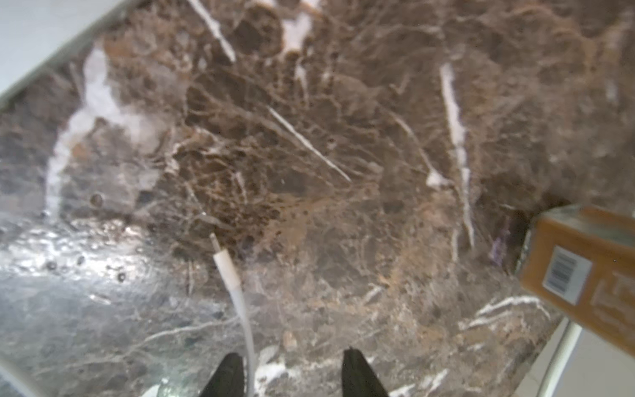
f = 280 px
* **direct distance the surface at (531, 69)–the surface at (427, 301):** 10.7 centimetres
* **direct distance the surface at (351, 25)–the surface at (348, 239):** 7.3 centimetres
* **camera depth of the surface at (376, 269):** 13.2 centimetres
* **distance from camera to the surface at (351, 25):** 9.3 centimetres
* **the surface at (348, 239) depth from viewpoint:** 12.0 centimetres
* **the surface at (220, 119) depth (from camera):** 8.7 centimetres
